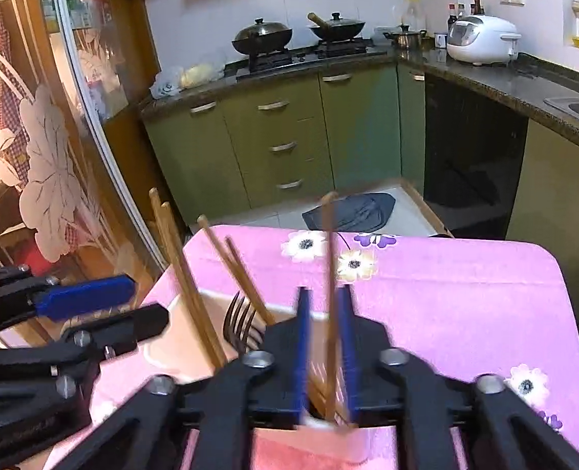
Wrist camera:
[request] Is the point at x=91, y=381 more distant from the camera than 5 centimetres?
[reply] yes
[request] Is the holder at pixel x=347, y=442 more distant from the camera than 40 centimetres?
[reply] no
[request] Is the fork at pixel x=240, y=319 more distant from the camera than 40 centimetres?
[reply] no
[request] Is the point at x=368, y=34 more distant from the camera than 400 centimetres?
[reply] no
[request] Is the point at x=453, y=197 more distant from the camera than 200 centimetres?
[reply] no
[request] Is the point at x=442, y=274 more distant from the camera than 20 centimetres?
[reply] yes
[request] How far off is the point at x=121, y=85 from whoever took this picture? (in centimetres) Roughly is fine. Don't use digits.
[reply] one hundred twenty-five centimetres
